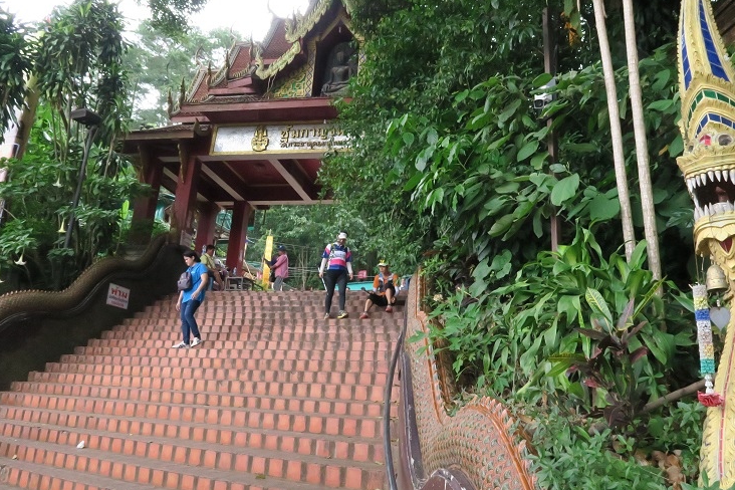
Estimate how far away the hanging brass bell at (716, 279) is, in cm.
184.0
